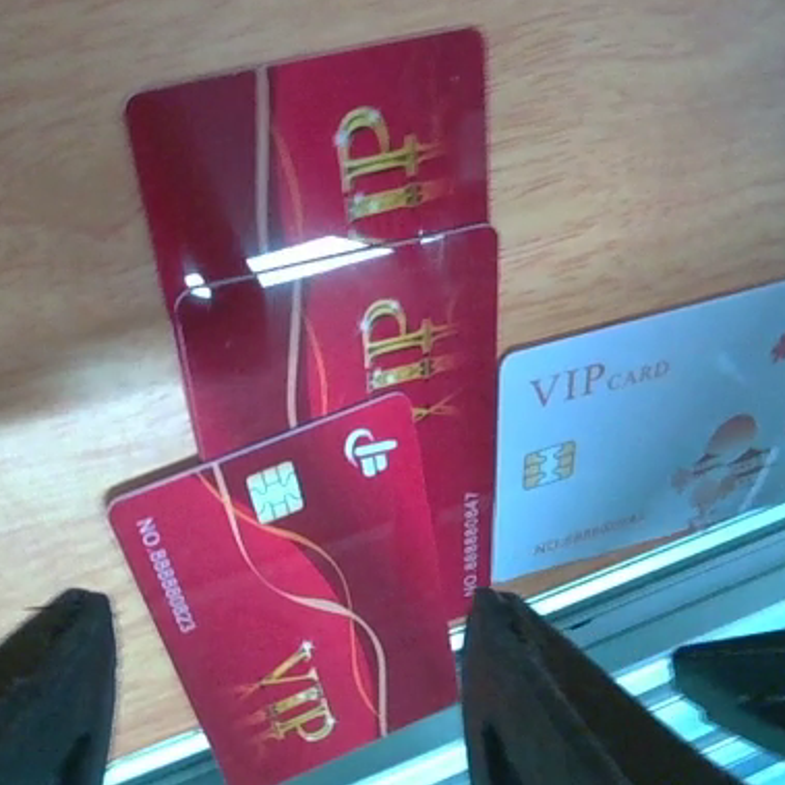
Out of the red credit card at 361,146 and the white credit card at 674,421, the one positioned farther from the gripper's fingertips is the white credit card.
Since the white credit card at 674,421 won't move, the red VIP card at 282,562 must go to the right in the image to meet it.
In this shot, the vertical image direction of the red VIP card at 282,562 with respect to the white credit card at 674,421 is down.
